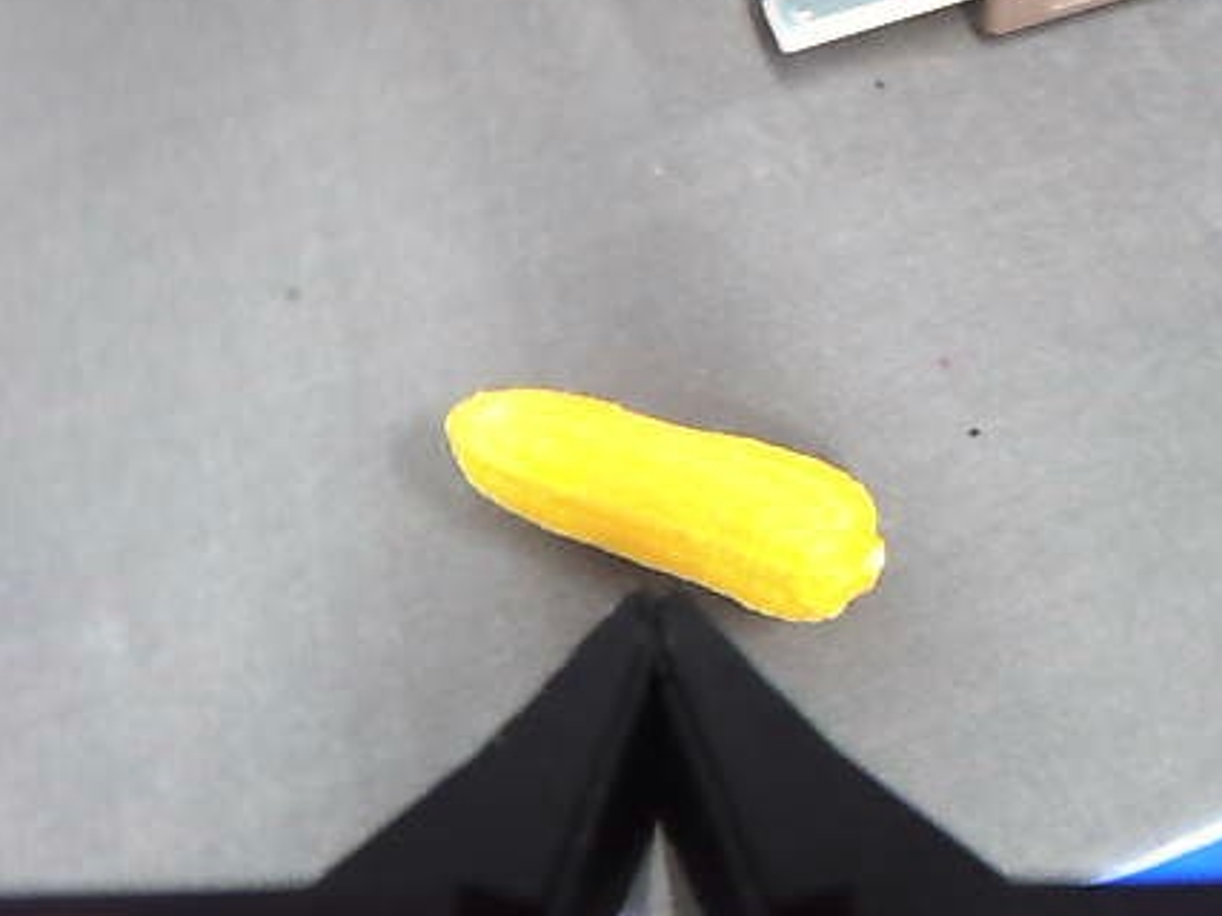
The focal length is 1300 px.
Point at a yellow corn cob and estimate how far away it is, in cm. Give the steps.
Pixel: (751, 519)
Edges: (449, 422), (880, 566)
Span in pixels = √((880 − 449)² + (566 − 422)²) = 454 px
Real span ≈ 13.2 cm
Distance = focal length × real span ÷ span in pixels = 1300 × 13.2 ÷ 454 = 37.8 cm
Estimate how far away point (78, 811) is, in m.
0.375
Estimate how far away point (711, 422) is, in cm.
40.5
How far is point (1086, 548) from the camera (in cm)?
37.4
